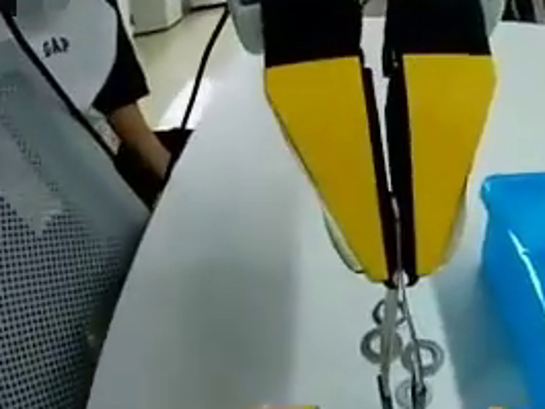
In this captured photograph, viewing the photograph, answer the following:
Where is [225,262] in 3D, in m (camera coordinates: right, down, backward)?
(-0.029, 0.033, -0.254)

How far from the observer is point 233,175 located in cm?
32.7

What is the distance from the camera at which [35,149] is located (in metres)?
0.25

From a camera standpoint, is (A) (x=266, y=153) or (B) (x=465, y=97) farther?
(A) (x=266, y=153)

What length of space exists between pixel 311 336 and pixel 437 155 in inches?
5.64

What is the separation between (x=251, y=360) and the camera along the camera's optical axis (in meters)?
0.20

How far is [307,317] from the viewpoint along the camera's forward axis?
0.21 m

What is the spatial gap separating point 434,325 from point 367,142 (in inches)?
5.66

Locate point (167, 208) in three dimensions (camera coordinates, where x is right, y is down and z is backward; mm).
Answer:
(-76, 3, -306)

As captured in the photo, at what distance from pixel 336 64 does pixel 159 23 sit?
4283mm

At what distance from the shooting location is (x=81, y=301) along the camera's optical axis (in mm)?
249

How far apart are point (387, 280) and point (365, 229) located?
0.038 feet

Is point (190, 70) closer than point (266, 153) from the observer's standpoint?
No

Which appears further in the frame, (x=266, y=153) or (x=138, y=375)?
(x=266, y=153)

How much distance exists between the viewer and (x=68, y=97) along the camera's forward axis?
0.27m

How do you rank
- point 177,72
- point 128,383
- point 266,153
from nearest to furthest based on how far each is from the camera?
point 128,383 → point 266,153 → point 177,72

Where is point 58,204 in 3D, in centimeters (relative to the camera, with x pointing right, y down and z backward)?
(-13.8, -0.1, -25.3)

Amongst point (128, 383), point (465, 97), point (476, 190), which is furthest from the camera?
point (476, 190)

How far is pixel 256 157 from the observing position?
1.125 ft

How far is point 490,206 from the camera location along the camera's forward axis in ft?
0.60

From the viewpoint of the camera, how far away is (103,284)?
10.53 inches

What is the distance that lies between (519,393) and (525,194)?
0.10m

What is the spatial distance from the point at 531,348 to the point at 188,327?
0.17m
